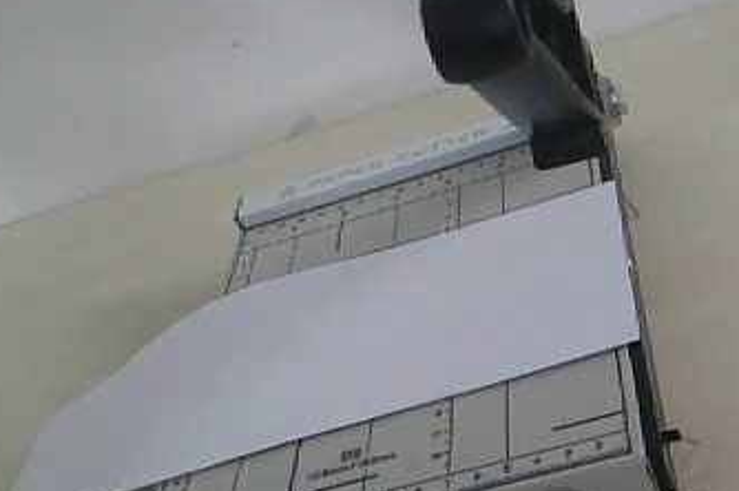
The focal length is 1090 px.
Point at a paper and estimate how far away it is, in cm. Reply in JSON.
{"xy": [315, 350], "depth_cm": 42.3}
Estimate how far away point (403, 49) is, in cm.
62.8
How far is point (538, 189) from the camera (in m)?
0.459
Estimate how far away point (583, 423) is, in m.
0.344
